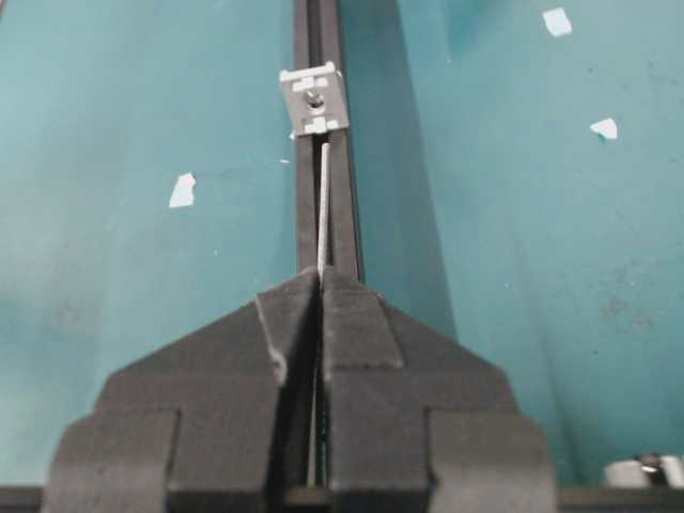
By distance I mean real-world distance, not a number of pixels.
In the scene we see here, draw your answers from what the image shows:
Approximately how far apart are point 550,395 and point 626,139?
0.115 meters

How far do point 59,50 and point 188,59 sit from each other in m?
0.082

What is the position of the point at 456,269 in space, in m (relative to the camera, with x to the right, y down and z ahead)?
(0.043, 0.001, 0.252)

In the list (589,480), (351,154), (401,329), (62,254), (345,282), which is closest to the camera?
(401,329)

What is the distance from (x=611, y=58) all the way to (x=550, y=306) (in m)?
0.129

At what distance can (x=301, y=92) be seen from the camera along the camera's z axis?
0.777 feet

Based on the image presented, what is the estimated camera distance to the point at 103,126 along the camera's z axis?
337 mm

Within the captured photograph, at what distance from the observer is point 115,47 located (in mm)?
373

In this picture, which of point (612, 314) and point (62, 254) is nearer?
point (612, 314)

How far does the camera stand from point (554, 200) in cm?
26.2

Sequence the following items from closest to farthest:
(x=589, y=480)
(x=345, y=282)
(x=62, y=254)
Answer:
(x=345, y=282), (x=589, y=480), (x=62, y=254)

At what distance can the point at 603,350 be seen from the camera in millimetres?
224

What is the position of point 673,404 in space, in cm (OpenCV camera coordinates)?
(10.2, 4.2, 21.0)

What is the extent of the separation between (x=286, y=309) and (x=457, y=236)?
0.506ft

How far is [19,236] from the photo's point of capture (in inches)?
11.97

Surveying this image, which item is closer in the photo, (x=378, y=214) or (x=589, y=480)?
(x=589, y=480)

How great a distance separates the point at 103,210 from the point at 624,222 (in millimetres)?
213

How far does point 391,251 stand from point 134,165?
0.132 metres

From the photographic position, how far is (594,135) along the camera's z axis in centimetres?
27.6

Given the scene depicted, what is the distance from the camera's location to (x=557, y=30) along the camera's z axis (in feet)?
1.036

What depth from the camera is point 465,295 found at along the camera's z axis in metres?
0.245

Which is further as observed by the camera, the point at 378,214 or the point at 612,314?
the point at 378,214

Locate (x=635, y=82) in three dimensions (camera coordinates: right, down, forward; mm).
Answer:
(124, -77, 288)
